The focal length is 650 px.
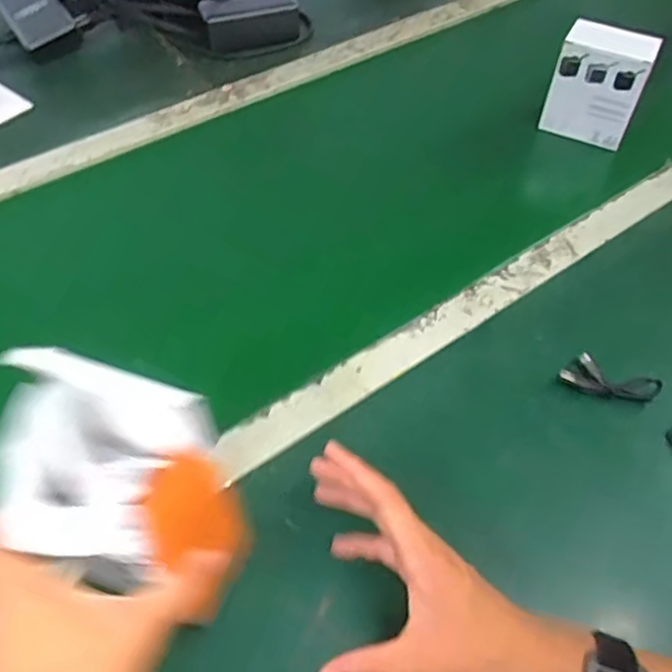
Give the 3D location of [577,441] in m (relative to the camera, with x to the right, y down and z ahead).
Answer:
(0.208, 0.090, 0.552)

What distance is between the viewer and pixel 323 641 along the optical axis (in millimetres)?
438

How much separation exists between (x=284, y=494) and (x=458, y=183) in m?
0.486

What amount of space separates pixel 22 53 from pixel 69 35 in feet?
0.207

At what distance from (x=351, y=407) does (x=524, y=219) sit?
0.441 metres

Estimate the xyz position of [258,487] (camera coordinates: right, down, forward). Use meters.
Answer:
(-0.059, 0.116, 0.493)

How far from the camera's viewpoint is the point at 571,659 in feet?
1.224

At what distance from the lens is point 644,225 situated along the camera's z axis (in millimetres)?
660

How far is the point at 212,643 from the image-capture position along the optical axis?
0.425 m

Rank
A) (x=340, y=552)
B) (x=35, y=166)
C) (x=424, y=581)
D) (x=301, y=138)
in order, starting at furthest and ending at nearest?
(x=301, y=138) → (x=35, y=166) → (x=340, y=552) → (x=424, y=581)

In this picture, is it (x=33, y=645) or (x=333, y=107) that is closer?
(x=33, y=645)

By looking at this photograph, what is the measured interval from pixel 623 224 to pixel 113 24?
71.7cm

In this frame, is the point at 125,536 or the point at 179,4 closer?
the point at 125,536

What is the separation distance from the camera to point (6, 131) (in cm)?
77.3

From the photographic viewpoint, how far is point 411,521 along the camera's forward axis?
15.70 inches

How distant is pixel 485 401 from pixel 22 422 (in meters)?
0.359

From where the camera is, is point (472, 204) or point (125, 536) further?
point (472, 204)

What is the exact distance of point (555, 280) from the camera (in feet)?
2.038

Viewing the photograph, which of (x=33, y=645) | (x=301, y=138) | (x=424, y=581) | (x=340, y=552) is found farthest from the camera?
(x=301, y=138)

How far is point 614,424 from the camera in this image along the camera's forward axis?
0.546 metres

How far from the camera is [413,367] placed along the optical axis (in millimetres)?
561

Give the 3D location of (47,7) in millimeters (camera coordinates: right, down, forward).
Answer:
(-381, -435, 858)

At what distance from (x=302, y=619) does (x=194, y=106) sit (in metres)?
0.617
